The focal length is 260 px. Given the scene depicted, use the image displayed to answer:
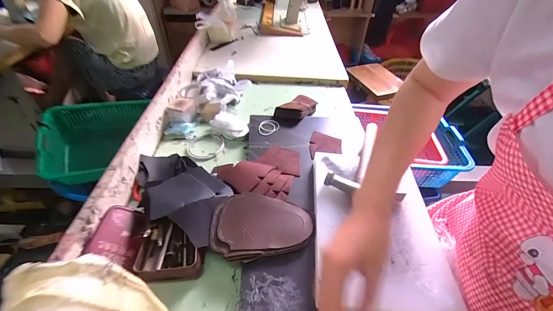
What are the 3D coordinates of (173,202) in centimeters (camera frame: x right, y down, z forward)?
(-17.8, 8.1, 44.7)

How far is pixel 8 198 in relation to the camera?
1.196 metres

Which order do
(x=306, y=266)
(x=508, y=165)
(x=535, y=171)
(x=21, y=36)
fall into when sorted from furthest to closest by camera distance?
(x=21, y=36), (x=306, y=266), (x=508, y=165), (x=535, y=171)

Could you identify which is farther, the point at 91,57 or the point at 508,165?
the point at 91,57

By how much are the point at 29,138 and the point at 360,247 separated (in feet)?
5.282

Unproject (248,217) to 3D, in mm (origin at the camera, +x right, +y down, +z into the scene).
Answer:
(-49, 107, 450)

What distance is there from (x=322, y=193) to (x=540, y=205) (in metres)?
0.296

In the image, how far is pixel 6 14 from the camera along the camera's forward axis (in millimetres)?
1128

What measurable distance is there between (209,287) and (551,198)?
0.413m

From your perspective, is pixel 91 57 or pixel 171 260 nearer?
pixel 171 260

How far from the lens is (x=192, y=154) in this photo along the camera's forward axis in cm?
60.7

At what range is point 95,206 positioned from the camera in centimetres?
40.9

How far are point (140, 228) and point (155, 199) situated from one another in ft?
0.185

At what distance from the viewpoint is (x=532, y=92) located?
221mm

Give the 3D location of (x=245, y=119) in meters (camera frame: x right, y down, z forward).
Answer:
(-0.085, -0.099, 0.718)

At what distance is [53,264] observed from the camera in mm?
215

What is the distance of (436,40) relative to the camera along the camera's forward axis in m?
0.304

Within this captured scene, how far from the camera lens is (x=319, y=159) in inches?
21.91

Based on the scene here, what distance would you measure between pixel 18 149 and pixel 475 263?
1.837m

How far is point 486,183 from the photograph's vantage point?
0.334 m

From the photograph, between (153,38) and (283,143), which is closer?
(283,143)

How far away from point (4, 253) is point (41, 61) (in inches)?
37.21

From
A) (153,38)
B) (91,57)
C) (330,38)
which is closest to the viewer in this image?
(91,57)
